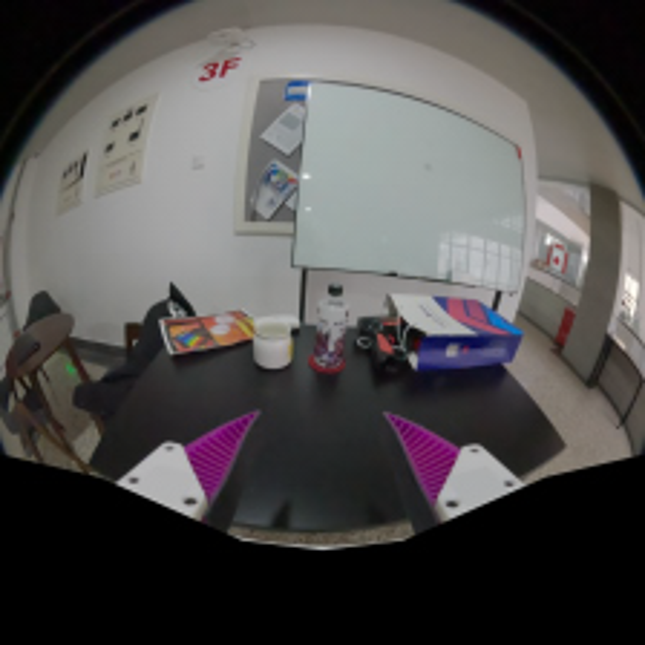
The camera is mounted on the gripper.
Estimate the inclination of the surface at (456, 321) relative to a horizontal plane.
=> 5 degrees
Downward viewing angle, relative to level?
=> 24 degrees
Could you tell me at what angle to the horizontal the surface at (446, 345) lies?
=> 90 degrees
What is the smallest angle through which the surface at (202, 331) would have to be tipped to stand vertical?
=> 87 degrees
